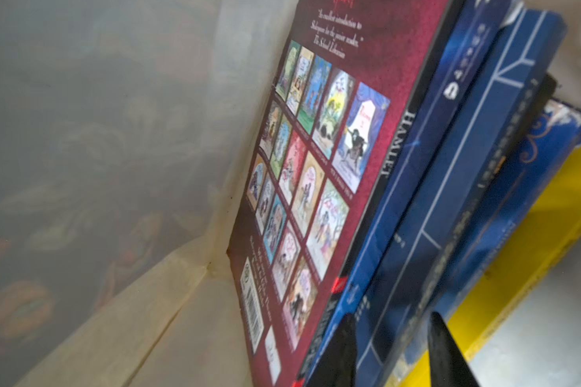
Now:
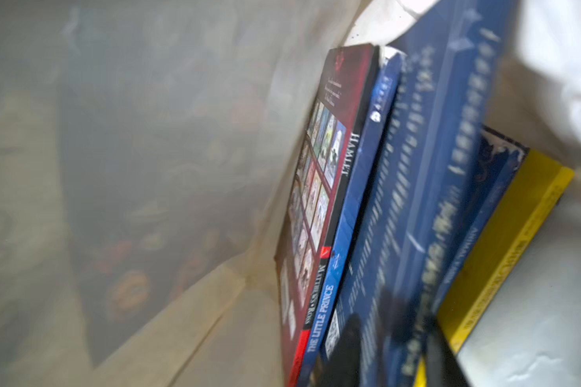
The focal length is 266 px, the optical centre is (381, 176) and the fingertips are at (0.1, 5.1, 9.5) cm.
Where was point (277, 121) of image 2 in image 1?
[232, 70]
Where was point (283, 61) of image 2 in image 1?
out of view
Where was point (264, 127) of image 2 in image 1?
[215, 78]
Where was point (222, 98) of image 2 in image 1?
[143, 31]
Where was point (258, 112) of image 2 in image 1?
[204, 56]
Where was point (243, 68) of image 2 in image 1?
out of view
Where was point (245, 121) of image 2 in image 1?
[184, 67]
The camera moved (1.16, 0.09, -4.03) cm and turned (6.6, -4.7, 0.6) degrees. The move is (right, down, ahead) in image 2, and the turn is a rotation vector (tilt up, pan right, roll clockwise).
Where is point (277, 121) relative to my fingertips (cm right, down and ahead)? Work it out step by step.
Match in image 1: (232, 70)
Lens distortion: small, but non-square pixels can throw off triangulation
Depth by eye ~ 22.8 cm
Right of the camera ~ -9.0 cm
Down from the camera ~ -4.4 cm
Offset = (right, down, depth) - fingertips = (-9.0, -4.4, 22.8) - (0.1, 5.1, 9.5) = (-9.1, -9.5, 13.3) cm
Between the fingers? no
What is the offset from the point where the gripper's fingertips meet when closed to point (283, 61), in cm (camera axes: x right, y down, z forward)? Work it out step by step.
Match in image 1: out of view, so can't triangulate
Depth by eye ~ 20.5 cm
Right of the camera ~ -7.6 cm
Down from the camera ~ -8.3 cm
Offset = (right, down, depth) - fingertips = (-7.6, -8.3, 20.5) - (0.1, 5.1, 9.5) = (-7.7, -13.4, 11.0) cm
Between the fingers? no
